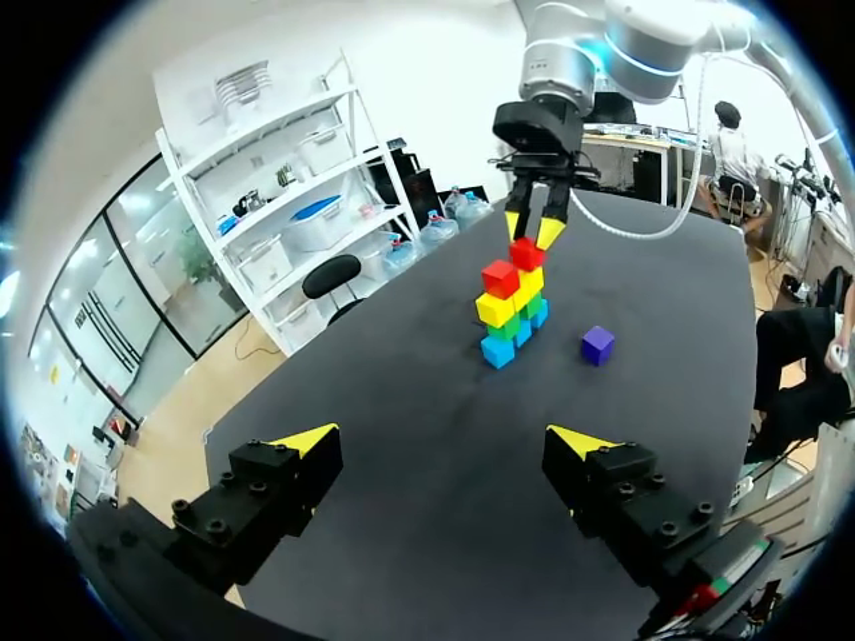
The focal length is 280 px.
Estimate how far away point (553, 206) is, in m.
0.270
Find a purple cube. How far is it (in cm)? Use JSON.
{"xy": [597, 343], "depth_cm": 29.3}
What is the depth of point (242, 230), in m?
1.129
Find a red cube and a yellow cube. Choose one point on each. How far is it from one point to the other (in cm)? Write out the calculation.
Red cube: pixel (500, 274), depth ≈ 29.4 cm
Yellow cube: pixel (494, 310), depth ≈ 30.4 cm
Difference in the image plane ≈ 3.9 cm
Depth difference = 30.4 − 29.4 = 1.0 cm
Total distance = √(difference in the image plane² + depth difference²) = √(3.9² + 1.0²) = 4.0 cm
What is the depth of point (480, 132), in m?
2.358
